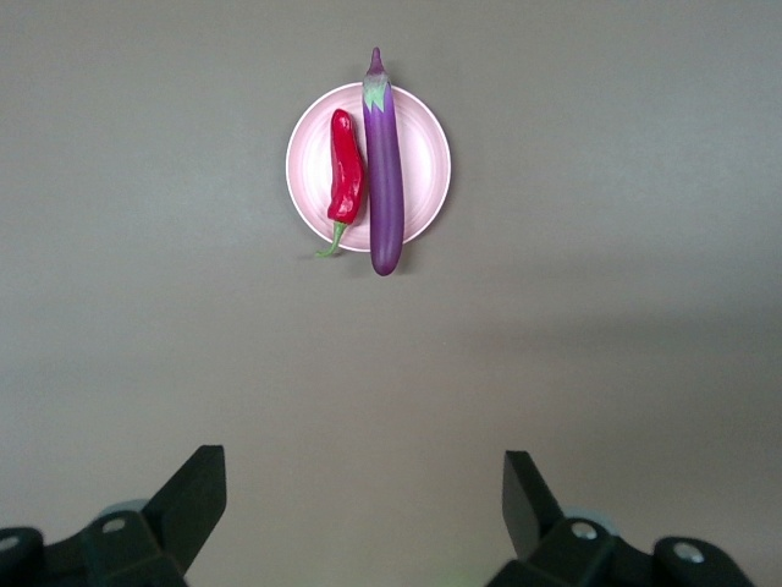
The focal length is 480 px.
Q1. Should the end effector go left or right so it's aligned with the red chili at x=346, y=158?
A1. Left.

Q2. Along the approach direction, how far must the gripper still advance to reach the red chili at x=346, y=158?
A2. 0.397 m.

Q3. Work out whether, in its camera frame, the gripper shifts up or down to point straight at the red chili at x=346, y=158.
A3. Up.

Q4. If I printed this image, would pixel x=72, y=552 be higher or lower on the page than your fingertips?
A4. Lower.

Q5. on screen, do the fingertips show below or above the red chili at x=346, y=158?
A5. Below.

